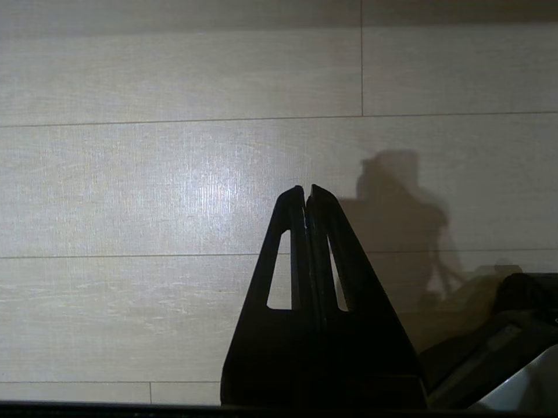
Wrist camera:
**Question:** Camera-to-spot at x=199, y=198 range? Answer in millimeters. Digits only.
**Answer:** 552

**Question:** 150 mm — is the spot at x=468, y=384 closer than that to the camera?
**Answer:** No.

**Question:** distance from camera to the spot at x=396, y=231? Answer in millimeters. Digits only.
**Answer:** 551

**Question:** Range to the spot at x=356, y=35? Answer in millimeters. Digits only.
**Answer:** 534

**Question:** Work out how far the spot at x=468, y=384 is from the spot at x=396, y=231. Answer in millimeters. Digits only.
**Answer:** 244

